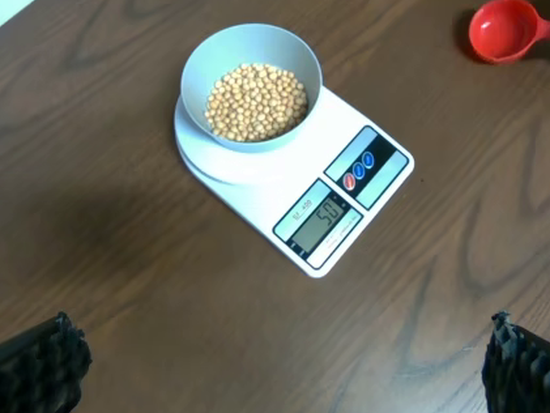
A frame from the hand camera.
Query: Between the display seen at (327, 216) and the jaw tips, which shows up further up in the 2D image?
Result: The display seen at (327, 216)
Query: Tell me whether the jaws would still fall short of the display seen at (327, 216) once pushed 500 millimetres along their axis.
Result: No
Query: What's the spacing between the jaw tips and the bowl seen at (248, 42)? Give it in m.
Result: 0.349 metres
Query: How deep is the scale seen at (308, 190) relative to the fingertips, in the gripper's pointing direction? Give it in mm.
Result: 289 millimetres
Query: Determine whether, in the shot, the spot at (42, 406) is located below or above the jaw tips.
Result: Below
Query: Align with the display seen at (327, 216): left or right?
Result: Right
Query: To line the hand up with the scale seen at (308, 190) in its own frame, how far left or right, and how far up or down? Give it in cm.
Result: Right by 2.0 centimetres, then down by 9.6 centimetres
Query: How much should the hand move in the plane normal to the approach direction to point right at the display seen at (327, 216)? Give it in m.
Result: Right by 0.037 metres, then down by 0.116 metres
